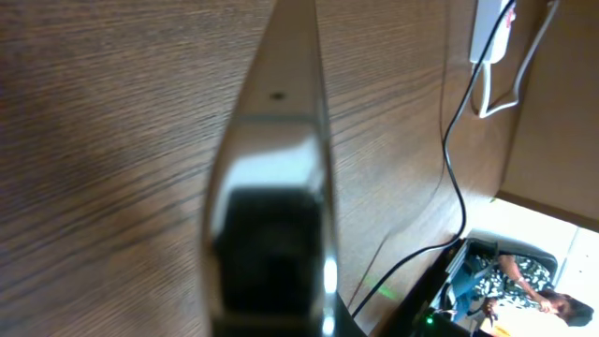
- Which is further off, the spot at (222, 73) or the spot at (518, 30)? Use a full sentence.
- In terms of distance to the camera, between the spot at (222, 73) and the spot at (518, 30) the larger belongs to the spot at (518, 30).
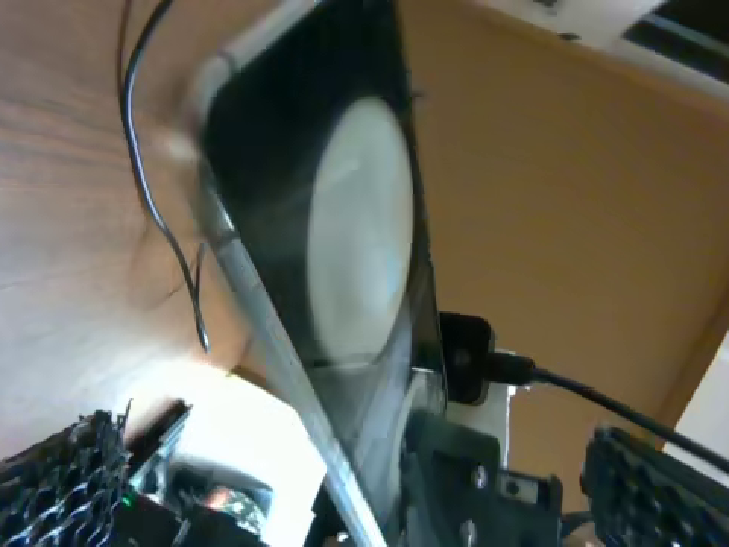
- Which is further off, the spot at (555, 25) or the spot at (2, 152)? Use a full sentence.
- In terms of distance to the camera, between the spot at (555, 25) and the spot at (2, 152) the larger belongs to the spot at (555, 25).
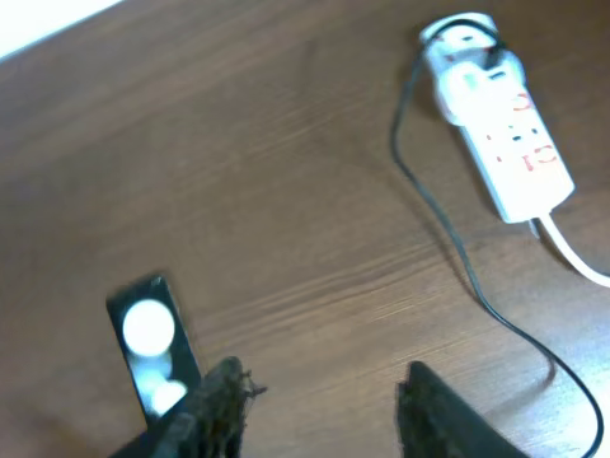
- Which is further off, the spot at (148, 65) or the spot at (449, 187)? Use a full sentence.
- In terms of distance to the camera, between the spot at (148, 65) and the spot at (449, 187) the larger belongs to the spot at (148, 65).
